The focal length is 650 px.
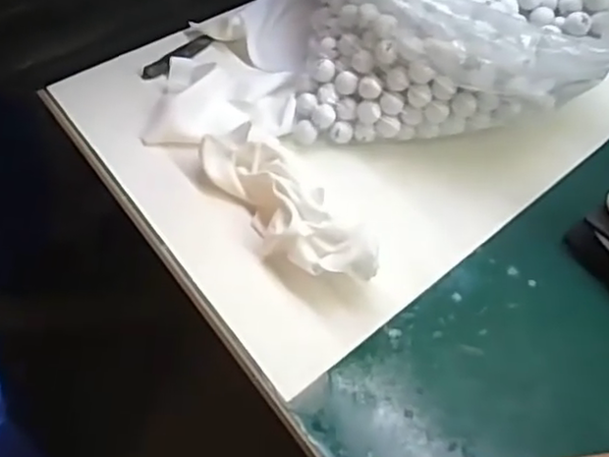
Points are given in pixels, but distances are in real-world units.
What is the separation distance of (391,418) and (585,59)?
0.255 m

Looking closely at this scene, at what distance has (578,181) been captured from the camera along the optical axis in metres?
0.463

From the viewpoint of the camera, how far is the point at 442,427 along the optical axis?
0.367 metres

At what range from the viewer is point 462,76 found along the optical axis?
0.418 metres

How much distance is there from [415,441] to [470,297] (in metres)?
0.093

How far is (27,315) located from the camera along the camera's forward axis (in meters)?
1.112

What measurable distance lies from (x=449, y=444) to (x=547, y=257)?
5.46 inches

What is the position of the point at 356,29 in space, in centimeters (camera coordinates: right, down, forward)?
(3.6, -14.0, 43.7)

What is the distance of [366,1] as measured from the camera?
0.432 metres

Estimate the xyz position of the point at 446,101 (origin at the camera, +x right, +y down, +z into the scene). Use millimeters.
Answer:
(94, -87, 430)

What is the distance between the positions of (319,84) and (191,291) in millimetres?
167

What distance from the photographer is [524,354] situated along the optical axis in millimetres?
397

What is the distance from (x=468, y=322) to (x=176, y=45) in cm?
30.2

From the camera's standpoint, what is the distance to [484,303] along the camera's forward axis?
407 mm

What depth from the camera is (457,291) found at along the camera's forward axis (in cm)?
40.8

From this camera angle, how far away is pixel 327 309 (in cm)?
39.5

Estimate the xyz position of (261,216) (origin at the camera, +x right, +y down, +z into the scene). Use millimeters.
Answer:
(-28, -10, 419)

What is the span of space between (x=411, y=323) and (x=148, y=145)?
20.9 cm
